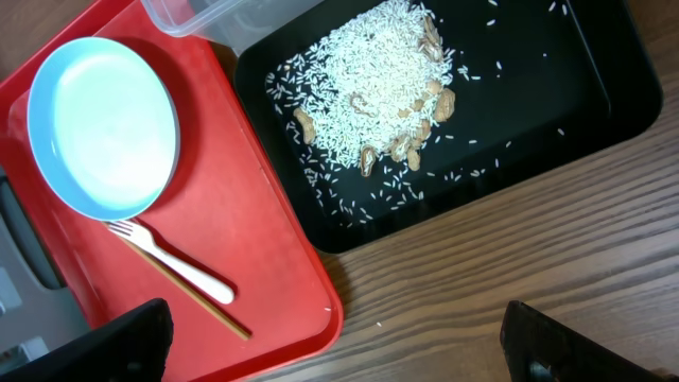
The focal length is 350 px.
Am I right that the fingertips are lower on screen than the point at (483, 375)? No.
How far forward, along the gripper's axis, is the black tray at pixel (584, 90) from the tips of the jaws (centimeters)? Estimated 20.2 cm.
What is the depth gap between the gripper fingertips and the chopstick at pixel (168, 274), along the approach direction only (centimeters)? Still 23.0 cm.
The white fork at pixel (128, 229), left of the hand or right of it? The answer is left.
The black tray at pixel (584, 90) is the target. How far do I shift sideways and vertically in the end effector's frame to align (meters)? To line the gripper up with the black tray at pixel (584, 90) in its own frame, it should move 0.191 m to the right and 0.032 m up.
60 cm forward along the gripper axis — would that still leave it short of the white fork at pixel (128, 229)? No
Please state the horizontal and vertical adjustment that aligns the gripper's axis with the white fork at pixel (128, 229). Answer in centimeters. It's 23.0 cm to the left and 12.5 cm down in the gripper's frame.
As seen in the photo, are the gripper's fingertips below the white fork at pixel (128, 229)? Yes.
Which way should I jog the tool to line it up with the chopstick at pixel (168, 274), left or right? The chopstick at pixel (168, 274)? left.
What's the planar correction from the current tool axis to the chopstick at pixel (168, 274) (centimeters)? The sideways and vertical offset from the gripper's axis to the chopstick at pixel (168, 274) is 18.5 cm to the left and 16.8 cm down.
